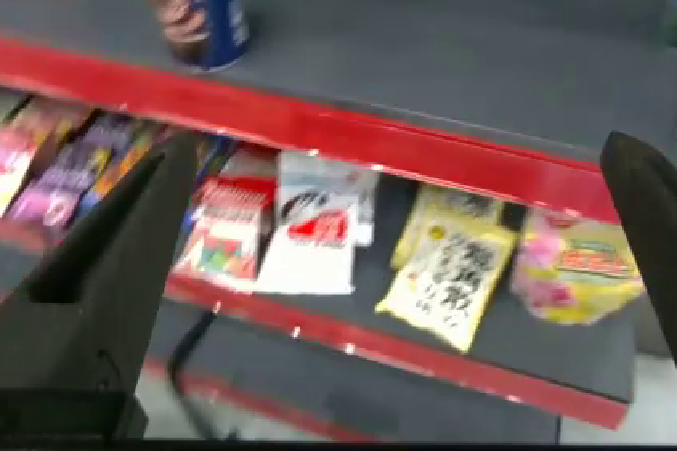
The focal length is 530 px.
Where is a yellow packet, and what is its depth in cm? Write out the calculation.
Pixel: (441, 289)
Edge pixels: (411, 256), (492, 293)
Size in pixels = √((492 − 411)² + (293 − 256)²) = 89 px
Physical size ≈ 11.6 cm
Distance = focal length × physical size ÷ size in pixels = 530 × 11.6 ÷ 89 = 69.1 cm
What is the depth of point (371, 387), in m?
1.066
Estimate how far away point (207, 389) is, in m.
1.100
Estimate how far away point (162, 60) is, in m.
0.427
